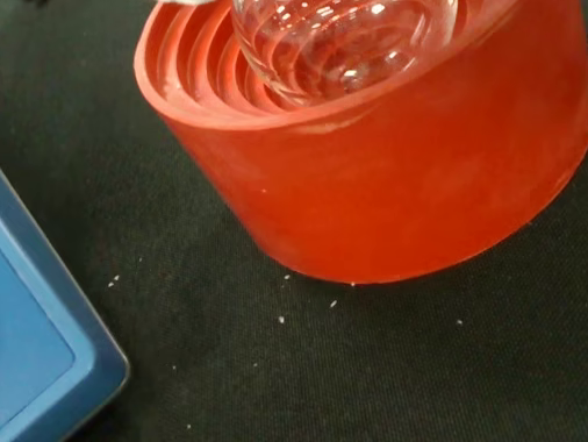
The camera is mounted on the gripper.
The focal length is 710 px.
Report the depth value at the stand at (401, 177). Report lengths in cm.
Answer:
Looks like 12.9 cm.
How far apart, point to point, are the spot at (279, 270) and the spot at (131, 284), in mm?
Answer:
About 44 mm.
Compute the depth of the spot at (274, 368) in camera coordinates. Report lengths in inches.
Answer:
I'd say 6.0 in.
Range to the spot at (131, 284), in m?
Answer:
0.188 m, roughly.
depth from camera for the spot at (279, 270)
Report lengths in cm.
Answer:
16.8 cm or so.
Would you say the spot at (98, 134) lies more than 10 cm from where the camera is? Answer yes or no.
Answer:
yes
